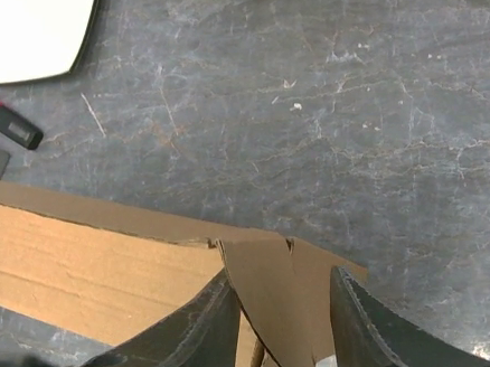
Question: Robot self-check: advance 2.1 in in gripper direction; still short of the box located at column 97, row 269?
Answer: No.

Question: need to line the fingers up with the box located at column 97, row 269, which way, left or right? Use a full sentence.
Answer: To reach the box located at column 97, row 269, the hand has to go left.

